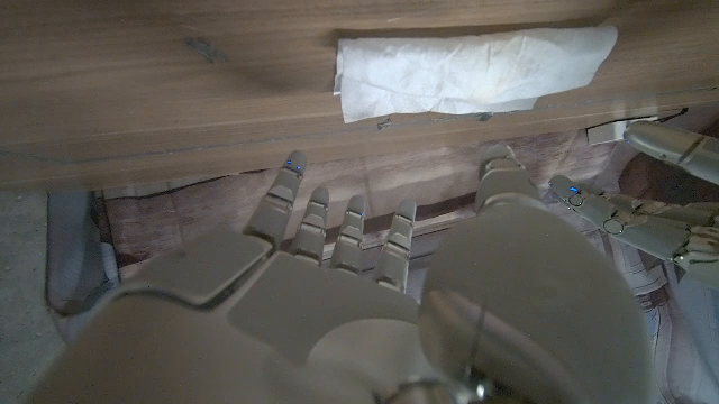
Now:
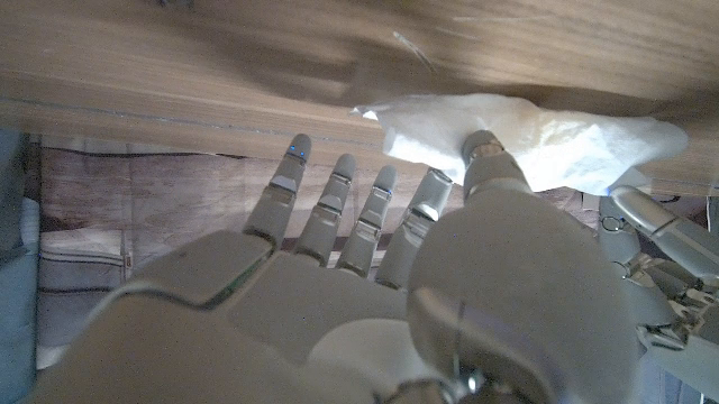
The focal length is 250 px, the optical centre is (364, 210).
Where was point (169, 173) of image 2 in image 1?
[204, 198]
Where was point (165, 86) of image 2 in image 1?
[205, 118]
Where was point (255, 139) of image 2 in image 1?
[271, 148]
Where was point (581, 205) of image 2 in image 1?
[587, 141]
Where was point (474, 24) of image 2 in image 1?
[402, 20]
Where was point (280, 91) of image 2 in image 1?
[287, 100]
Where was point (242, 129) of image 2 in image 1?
[260, 141]
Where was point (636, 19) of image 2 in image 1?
out of view
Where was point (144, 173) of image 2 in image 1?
[185, 203]
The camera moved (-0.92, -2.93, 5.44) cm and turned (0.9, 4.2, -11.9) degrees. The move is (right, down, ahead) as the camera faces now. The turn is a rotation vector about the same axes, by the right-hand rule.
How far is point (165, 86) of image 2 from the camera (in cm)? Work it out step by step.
Same point in image 1: (205, 118)
Lens distortion: small, but non-square pixels can throw off triangulation
Depth ≈ 18.0 cm
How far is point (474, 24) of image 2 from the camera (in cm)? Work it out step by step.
Same point in image 1: (402, 20)
Lens distortion: small, but non-square pixels can throw off triangulation
Depth ≈ 9.3 cm
